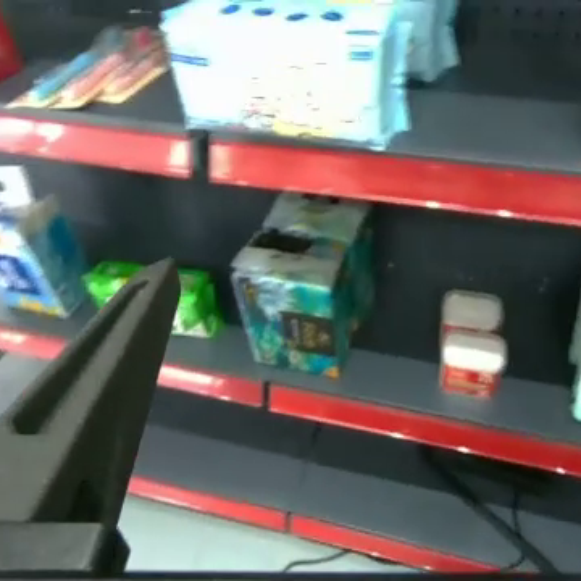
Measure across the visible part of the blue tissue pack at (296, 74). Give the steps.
Real span ~ 20.6 cm
Edge pixels: (175, 74), (404, 74)
Span in the image = 404 - 175 = 229 px
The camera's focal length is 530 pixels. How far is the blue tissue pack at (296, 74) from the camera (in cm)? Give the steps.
Depth = focal length * real span / span in the image = 530 * 20.6 / 229 = 47.7 cm
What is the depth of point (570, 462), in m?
0.704
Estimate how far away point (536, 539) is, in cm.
96.0
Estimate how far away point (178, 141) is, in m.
0.514
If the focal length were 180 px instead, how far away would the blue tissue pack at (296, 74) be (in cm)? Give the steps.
Depth = focal length * real span / span in the image = 180 * 20.6 / 229 = 16.2 cm
